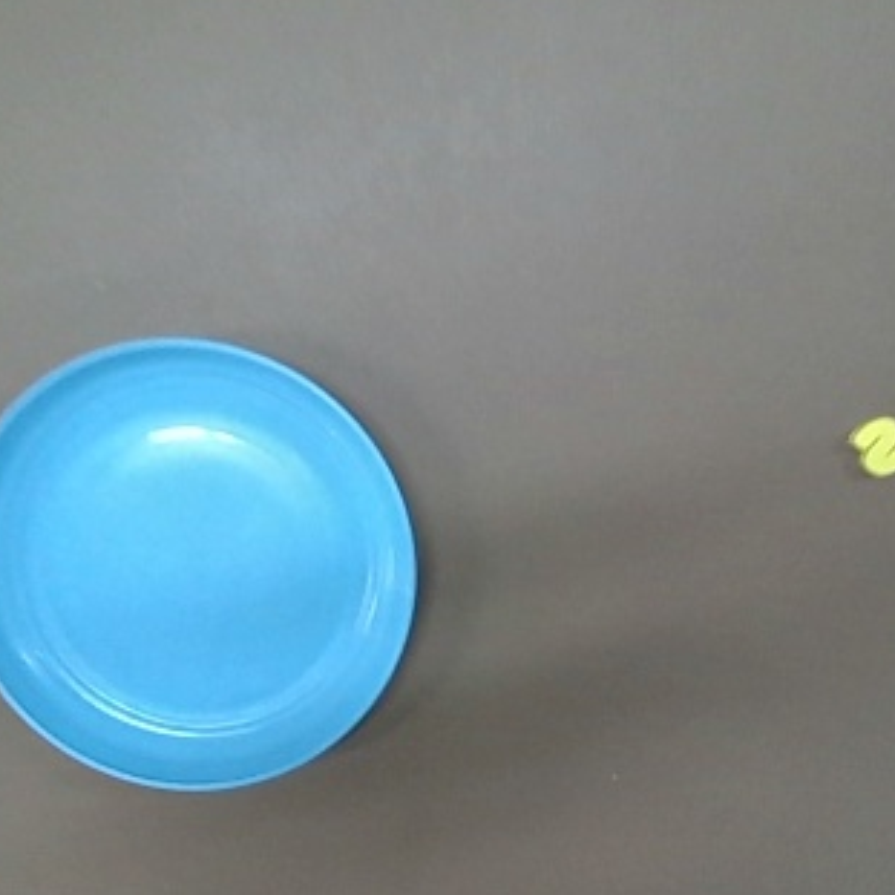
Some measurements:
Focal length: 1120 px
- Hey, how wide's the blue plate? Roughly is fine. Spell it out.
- Twenty centimetres.
